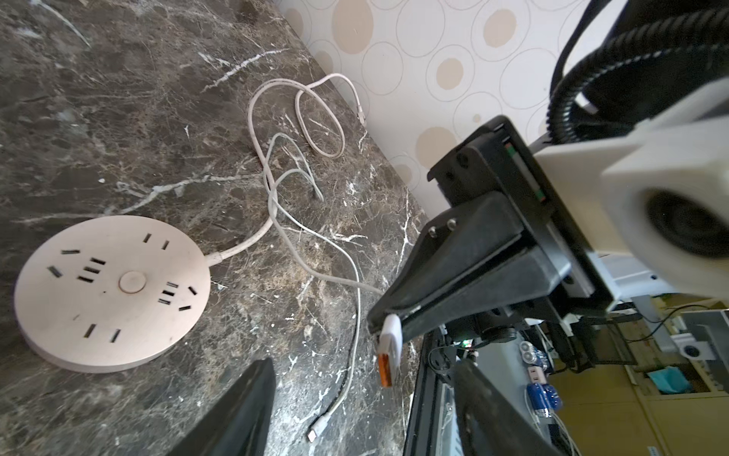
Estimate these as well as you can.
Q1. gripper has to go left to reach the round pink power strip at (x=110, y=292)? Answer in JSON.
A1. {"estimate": true}

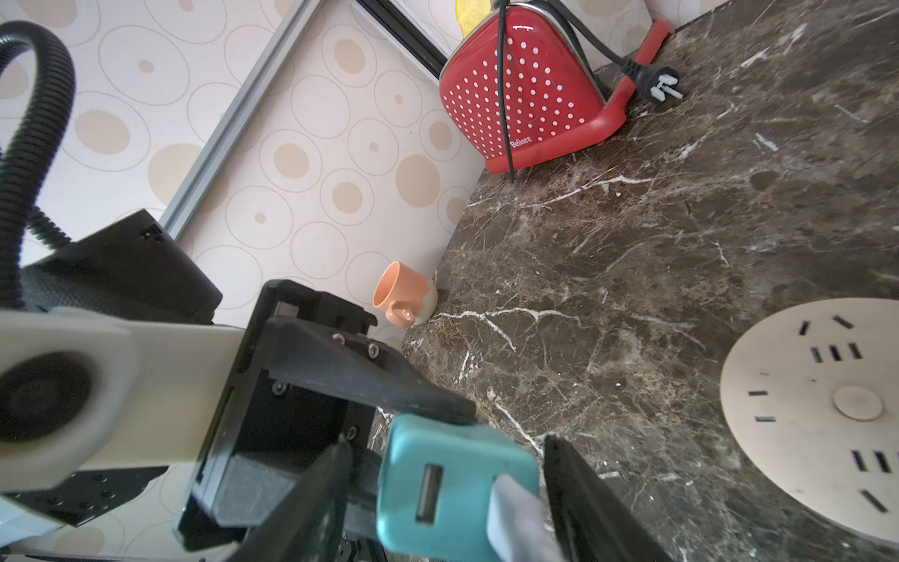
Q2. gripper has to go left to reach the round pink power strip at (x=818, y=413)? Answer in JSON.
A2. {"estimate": false}

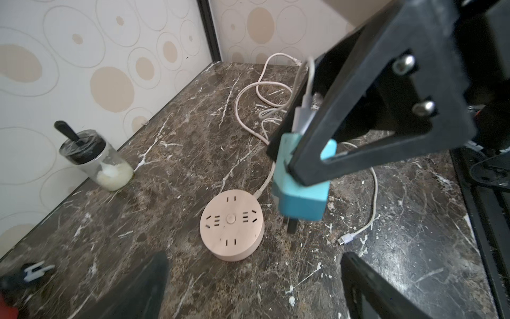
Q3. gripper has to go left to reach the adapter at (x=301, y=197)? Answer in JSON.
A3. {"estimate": false}

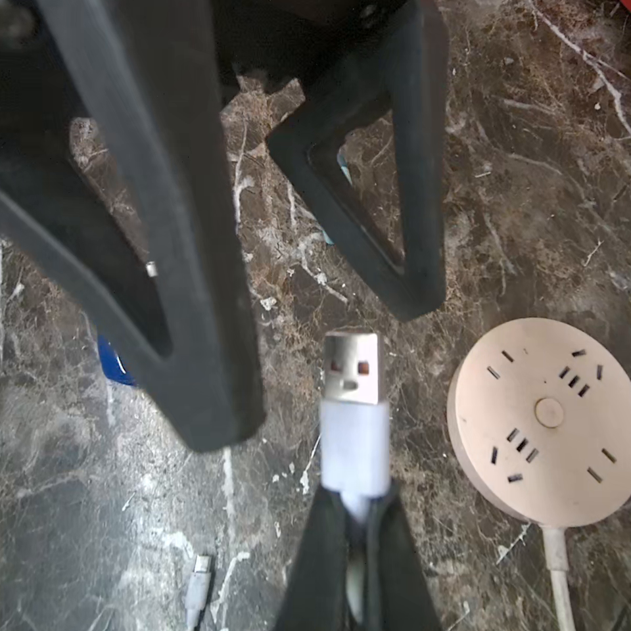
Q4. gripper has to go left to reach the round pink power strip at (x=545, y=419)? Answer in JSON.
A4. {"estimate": false}

